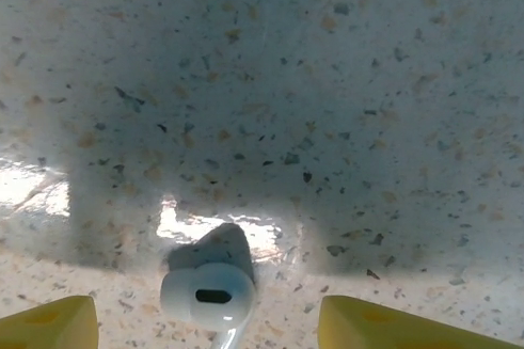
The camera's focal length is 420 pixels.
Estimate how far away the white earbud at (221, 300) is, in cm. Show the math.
True span ≈ 1.7 cm
Edges: (194, 323), (249, 278)
Span in the image = √((249 - 194)² + (323 - 278)²) = 71 px
Depth = focal length × true span / span in the image = 420 × 1.7 / 71 = 10.1 cm
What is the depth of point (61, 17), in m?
0.082
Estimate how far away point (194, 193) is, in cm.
9.6
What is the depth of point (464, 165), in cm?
9.0
